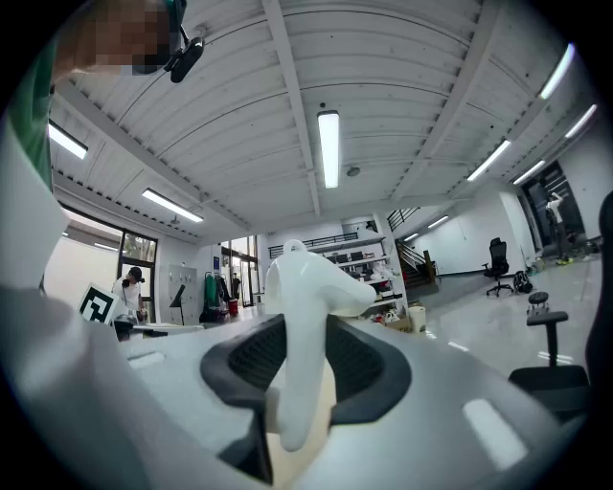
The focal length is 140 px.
Need depth of the spot at pixel <375, 265> from the camera.
[A] 1.6 m
[B] 1.0 m
[C] 2.7 m
-> [C] 2.7 m
I want the depth gap: how far behind the spot at pixel <264, 118> is the spot at pixel <215, 314>?
[A] 2.5 m
[B] 0.6 m
[C] 1.5 m
[D] 0.9 m
-> [A] 2.5 m
Can you tell how far the spot at pixel <442, 256> is from the camera?
[A] 2.8 m
[B] 4.2 m
[C] 6.5 m
[D] 1.8 m
-> [B] 4.2 m
Estimate the distance from the camera to the spot at pixel <409, 322>.
[A] 2.0 m
[B] 2.8 m
-> [A] 2.0 m
Taking 2 m as the threshold, is the spot at pixel <434, 213> beyond it from the camera?
[A] No
[B] Yes
-> [B] Yes
How much distance separates the camera from the spot at pixel <192, 172>?
[A] 3.7 m
[B] 1.7 m
[C] 0.8 m
-> [B] 1.7 m
